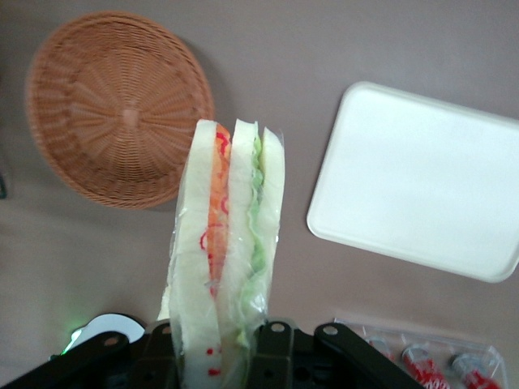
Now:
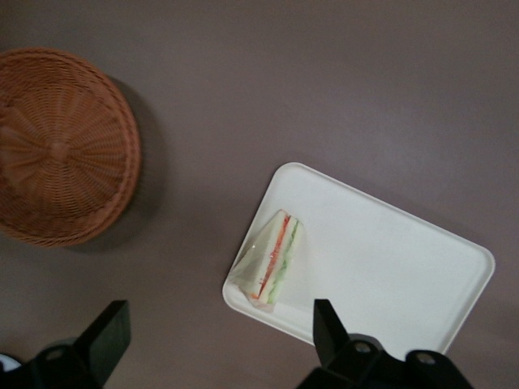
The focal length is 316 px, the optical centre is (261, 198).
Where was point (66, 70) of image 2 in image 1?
[124, 31]
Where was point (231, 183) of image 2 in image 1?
[300, 117]
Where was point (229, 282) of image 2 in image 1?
[312, 213]
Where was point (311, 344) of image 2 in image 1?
[397, 257]
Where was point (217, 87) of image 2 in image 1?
[272, 21]
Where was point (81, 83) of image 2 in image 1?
[139, 42]
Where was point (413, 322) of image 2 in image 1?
[493, 221]
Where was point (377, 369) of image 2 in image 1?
on the gripper
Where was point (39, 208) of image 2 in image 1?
[121, 176]
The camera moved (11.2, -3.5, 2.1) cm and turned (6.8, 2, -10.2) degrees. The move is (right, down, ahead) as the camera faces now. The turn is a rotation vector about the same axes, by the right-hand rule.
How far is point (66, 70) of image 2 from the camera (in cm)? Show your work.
Same point in image 1: (124, 31)
Lens distortion: small
Without the rotation = (124, 31) rotated by (-6.8, -2, 10.2) degrees = (146, 53)
Disparity in x = 146 - 66 = 80 px
Pixels from centre = 146 - 261 = -115 px
Depth = (focal length · move right - pixels from centre · move ahead) / disparity = (316 · 11.2 - (-115) · 2.1) / 80 = (3539.2 - (-241.5)) / 80 = 3780.7 / 80 = 47.3 cm
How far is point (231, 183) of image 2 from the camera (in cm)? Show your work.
Same point in image 1: (300, 117)
Lens distortion: small
Without the rotation = (300, 117) rotated by (-6.8, -2, 10.2) degrees = (298, 163)
Disparity in x = 298 - 231 = 67 px
Pixels from centre = 298 - 261 = 37 px
Depth = (focal length · move right - pixels from centre · move ahead) / disparity = (316 · 11.2 - 37 · 2.1) / 67 = (3539.2 - 77.7) / 67 = 3461.5 / 67 = 51.7 cm
